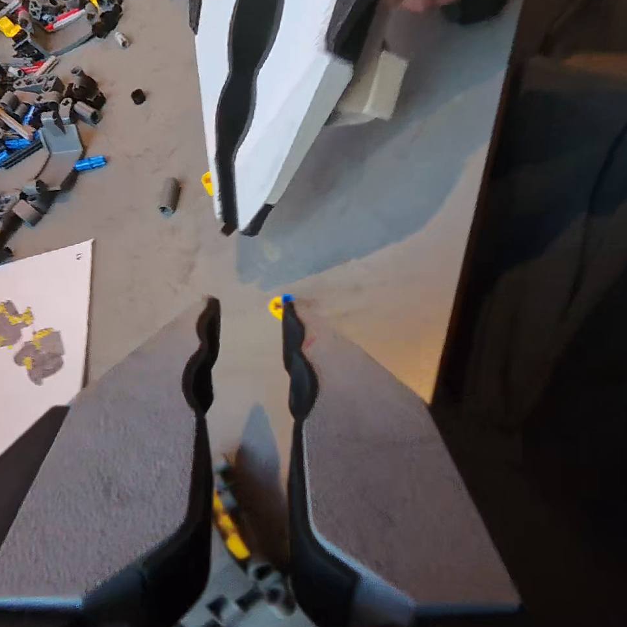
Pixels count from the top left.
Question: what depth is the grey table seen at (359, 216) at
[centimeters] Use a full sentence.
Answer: The range from the camera to the grey table seen at (359, 216) is 22.1 centimeters.

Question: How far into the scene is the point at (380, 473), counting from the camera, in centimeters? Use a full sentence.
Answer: From where the picture was taken, the point at (380, 473) is about 8.1 centimeters away.

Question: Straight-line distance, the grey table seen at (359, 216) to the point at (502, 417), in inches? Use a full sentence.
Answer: A straight line from the grey table seen at (359, 216) to the point at (502, 417) would be 4.9 inches long.

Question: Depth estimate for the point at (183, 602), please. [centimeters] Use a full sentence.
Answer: From the viewpoint of this photo, the point at (183, 602) is 7.1 centimeters away.

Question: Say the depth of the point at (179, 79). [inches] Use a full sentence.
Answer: The point at (179, 79) is at a depth of 11.3 inches.

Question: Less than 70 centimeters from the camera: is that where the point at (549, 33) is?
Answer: Nope.

